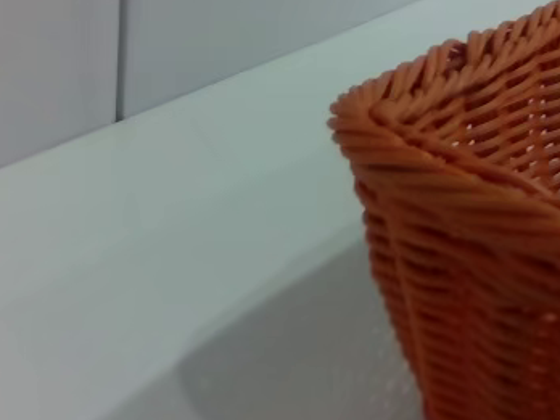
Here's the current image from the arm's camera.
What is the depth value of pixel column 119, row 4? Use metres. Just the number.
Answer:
0.552
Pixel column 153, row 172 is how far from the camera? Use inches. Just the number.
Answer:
21.9
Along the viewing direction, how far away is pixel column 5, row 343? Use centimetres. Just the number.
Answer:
42.4
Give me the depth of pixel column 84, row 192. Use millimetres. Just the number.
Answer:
532
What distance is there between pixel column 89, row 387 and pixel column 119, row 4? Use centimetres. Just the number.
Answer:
23.9
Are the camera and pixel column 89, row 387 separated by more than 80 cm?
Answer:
No.
